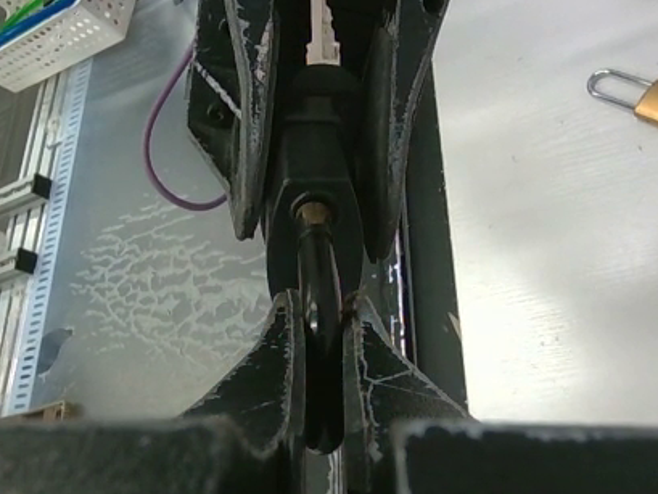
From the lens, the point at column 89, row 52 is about 89 cm away.
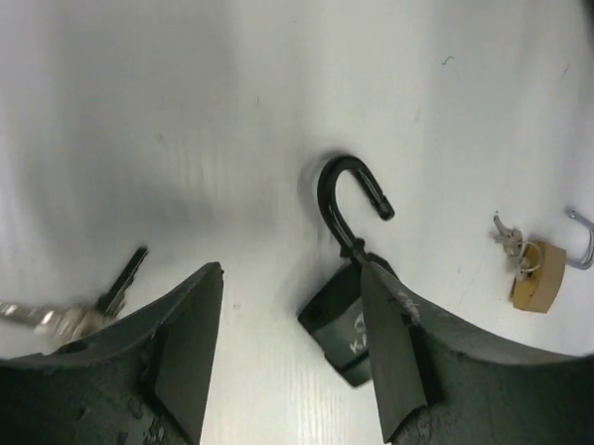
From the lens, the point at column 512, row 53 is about 25 cm away.
